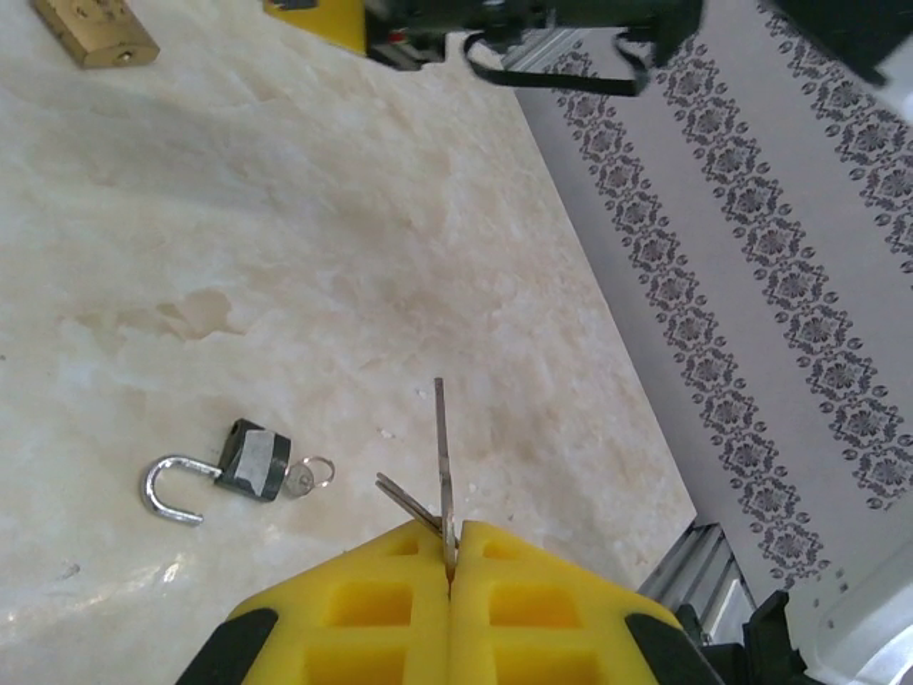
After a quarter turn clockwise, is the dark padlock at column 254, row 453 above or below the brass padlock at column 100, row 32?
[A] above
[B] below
B
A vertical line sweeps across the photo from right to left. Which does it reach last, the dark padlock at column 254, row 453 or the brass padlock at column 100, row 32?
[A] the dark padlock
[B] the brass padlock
B
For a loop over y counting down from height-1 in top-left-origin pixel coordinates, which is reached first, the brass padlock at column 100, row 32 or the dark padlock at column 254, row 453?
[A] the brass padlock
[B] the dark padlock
B
